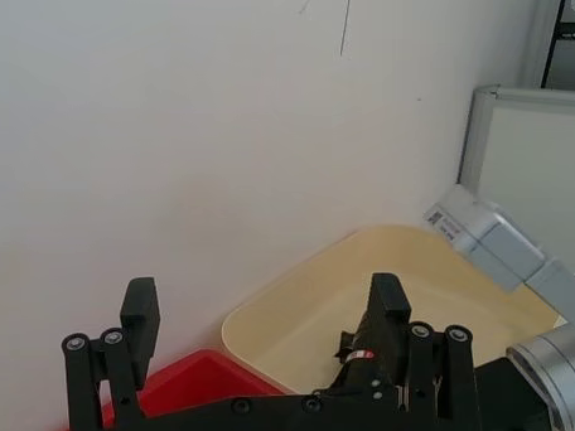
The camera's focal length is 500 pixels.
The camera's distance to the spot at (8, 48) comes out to 269 millimetres.
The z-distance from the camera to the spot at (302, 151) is 538 millimetres.
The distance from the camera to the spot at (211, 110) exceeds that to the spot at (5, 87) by 141 millimetres.
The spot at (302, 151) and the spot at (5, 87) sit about 317 millimetres from each other.
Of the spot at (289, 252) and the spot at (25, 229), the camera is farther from the spot at (289, 252).
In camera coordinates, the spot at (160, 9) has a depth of 347 millimetres.
